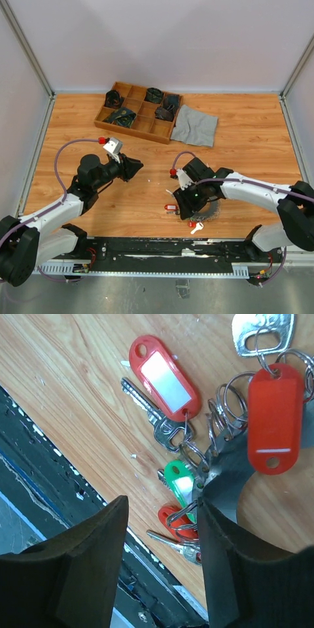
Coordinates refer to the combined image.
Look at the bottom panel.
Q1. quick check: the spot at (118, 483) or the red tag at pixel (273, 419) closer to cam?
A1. the red tag at pixel (273, 419)

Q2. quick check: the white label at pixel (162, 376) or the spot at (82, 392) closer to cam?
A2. the white label at pixel (162, 376)

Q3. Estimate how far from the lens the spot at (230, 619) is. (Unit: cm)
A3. 7.3 cm

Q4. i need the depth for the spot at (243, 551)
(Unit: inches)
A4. 2.8 in

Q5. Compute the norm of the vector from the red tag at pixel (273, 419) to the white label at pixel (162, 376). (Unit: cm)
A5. 6.1 cm

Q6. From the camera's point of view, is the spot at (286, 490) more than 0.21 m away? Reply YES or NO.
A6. NO

